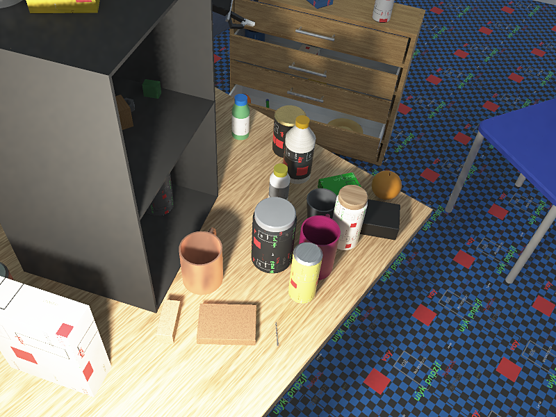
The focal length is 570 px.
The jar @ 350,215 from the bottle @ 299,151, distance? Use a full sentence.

In the real scene, the jar @ 350,215 and the bottle @ 299,151 are separated by 213 millimetres, point to point.

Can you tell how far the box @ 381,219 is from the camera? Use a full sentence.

Measured from the camera, the box @ 381,219 is 1200 millimetres away.

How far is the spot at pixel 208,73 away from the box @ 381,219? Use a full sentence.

Going straight from the spot at pixel 208,73 to the box @ 381,219 covers 474 millimetres.

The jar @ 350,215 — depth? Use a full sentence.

The z-distance from the camera to the jar @ 350,215 is 1097 millimetres.

